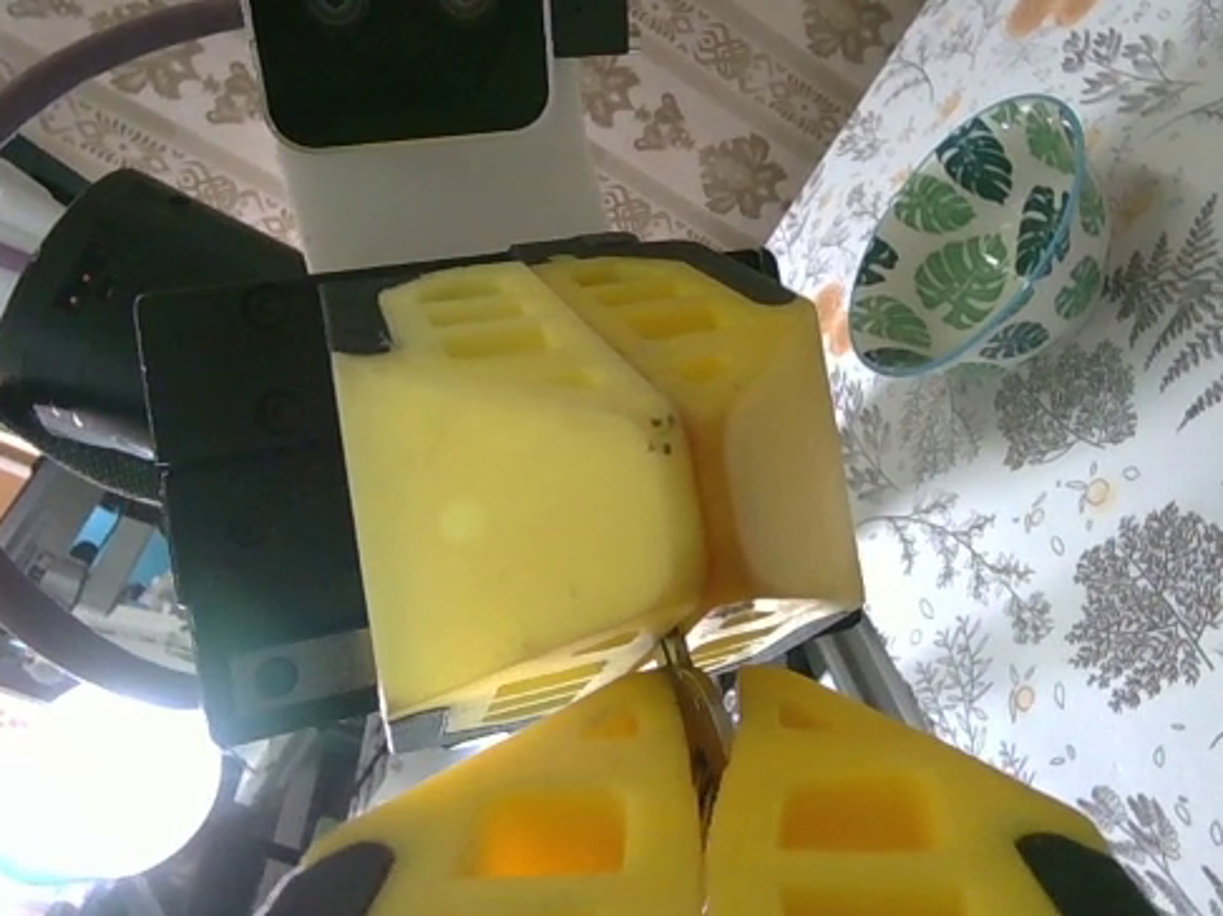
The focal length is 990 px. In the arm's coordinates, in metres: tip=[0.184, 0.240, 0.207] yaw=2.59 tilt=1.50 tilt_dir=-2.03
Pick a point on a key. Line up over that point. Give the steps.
Key: pixel (683, 673)
Going straight down, the gripper lands at: (701, 726)
Gap right in the picture ≈ 0.007 m
Gap up in the picture ≈ -0.002 m
Picture right, in the arm's axes = (cos(yaw), sin(yaw)) = (cos(2.59), sin(2.59)) = (-0.852, 0.524)
Picture up, in the arm's axes = (-sin(yaw), cos(yaw)) = (-0.524, -0.852)
Move = gap right × picture right + gap up × picture up = 0.007 × (-0.852, 0.524) + (-0.002) × (-0.524, -0.852) = (-0.005, 0.005) m
New position = tip + move = (0.184, 0.240) + (-0.005, 0.005) = (0.179, 0.245) m
Distance to move = √((-0.005)² + 0.005²) = 0.007 m
Already lined up (within 0.02 m)? 0.007 < 0.02, so yes
